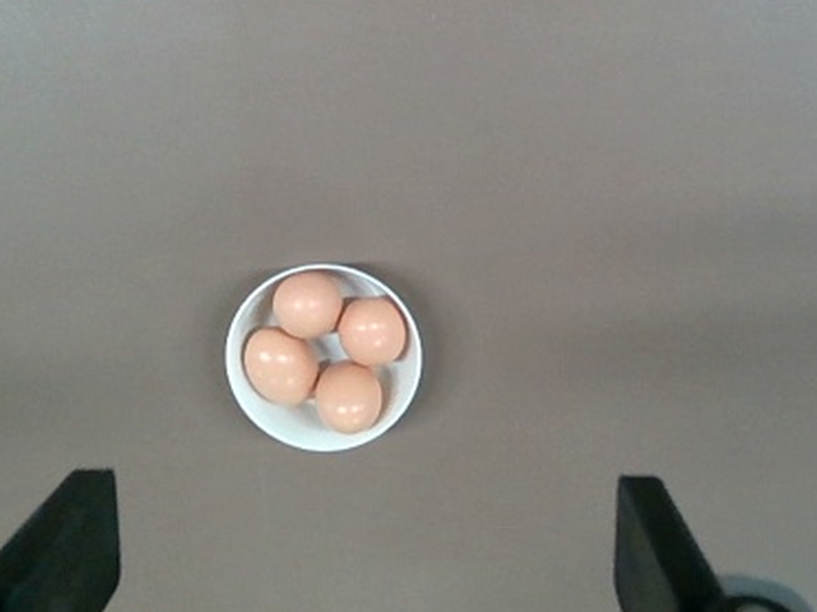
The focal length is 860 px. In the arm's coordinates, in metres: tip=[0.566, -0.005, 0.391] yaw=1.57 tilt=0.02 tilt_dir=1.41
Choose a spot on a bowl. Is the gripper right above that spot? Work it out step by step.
Bowl: at (256, 412)
Where the gripper would land: (394, 204)
Error right in the image ≈ -0.087 m
Error up in the image ≈ -0.123 m
Image right, in the arm's axes = (cos(yaw), sin(yaw)) = (cos(1.57), sin(1.57)) = (0.001, 1.000)
Image up, in the arm's axes = (-sin(yaw), cos(yaw)) = (-1.000, 0.001)
Move = error right * image right + error up * image up = -0.087 * (0.001, 1.000) + (-0.123) * (-1.000, 0.001) = (0.123, -0.087) m
Target = tip + move = (0.566, -0.005) + (0.123, -0.087) = (0.689, -0.092) m
Length of the move = sqrt(0.123^2 + (-0.087)^2) = 0.151 m
Lined up (within 0.02 m)? 0.151 >= 0.02, so no
